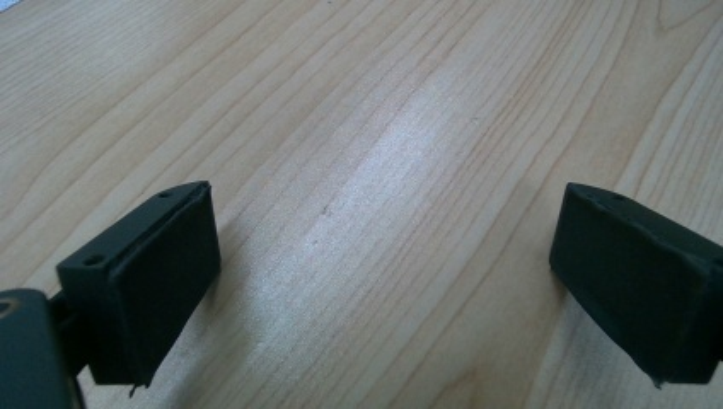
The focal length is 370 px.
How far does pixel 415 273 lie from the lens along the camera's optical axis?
0.331ft

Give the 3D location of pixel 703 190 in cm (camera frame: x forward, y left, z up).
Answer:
(11.2, -10.5, 0.5)

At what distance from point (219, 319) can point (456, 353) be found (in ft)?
0.201

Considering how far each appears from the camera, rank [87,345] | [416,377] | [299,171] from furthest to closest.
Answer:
1. [299,171]
2. [416,377]
3. [87,345]

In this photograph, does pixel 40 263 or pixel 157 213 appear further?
pixel 40 263

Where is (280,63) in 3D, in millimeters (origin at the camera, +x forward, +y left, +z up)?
(127, 28, 49)

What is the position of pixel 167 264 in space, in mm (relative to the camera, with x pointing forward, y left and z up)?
(70, 37, -11)

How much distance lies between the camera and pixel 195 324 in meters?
0.094

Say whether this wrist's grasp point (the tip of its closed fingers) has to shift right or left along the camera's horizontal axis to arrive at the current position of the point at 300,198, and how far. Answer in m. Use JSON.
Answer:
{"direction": "left", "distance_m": 0.028}

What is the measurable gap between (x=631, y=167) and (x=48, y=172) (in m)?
0.178

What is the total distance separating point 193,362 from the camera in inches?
3.58

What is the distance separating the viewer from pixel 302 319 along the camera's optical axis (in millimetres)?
96

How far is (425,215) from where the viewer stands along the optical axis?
4.22 inches

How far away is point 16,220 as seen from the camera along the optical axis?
10.3cm

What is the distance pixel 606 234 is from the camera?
0.244ft

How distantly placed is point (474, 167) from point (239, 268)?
2.94 inches

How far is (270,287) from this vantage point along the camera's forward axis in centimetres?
9.8

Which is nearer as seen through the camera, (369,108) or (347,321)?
(347,321)

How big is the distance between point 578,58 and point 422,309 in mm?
106

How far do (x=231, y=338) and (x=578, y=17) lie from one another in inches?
6.39

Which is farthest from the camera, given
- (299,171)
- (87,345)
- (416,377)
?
(299,171)

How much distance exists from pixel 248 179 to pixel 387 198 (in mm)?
42

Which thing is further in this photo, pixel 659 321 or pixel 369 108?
pixel 369 108

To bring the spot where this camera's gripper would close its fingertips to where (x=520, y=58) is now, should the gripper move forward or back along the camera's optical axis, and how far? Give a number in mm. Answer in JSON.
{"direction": "forward", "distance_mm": 19}

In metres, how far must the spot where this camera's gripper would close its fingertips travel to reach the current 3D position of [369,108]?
0.035

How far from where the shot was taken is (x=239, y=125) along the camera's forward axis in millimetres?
117

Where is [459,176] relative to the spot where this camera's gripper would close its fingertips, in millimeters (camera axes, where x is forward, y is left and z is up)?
(1, -20, 11)
